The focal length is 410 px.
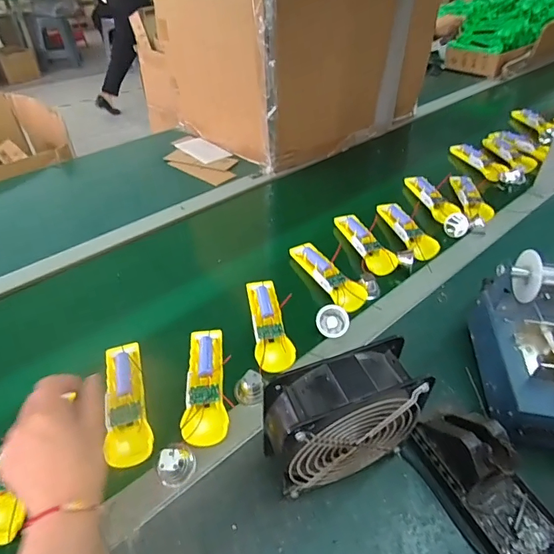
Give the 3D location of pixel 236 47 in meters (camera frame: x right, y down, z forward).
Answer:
(-0.078, -0.433, 0.756)

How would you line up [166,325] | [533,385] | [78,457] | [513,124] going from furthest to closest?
[513,124]
[166,325]
[533,385]
[78,457]

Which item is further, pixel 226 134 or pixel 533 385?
pixel 226 134

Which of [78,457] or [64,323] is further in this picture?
[64,323]

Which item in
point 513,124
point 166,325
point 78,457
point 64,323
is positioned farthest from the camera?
point 513,124

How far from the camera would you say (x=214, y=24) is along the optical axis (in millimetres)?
762

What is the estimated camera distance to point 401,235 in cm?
71.4

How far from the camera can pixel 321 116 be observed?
3.285 feet

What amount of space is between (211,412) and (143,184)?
56.5 cm

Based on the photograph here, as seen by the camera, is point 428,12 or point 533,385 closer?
point 533,385

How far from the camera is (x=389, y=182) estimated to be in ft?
3.740

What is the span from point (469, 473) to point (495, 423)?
2.18 inches

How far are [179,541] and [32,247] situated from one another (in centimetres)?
58.1

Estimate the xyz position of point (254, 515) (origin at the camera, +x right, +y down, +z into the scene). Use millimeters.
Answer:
(-23, 231, 406)

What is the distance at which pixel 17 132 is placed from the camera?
123.5 centimetres

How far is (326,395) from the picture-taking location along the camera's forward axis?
1.154 ft

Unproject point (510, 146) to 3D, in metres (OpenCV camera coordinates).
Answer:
(0.497, -0.280, 0.880)

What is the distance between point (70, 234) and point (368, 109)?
2.350ft

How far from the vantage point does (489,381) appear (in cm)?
48.6

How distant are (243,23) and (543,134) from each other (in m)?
0.702

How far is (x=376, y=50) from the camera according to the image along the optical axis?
876 millimetres

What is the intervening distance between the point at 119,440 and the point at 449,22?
145.1 cm

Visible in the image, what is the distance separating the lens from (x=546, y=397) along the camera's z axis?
42.6cm
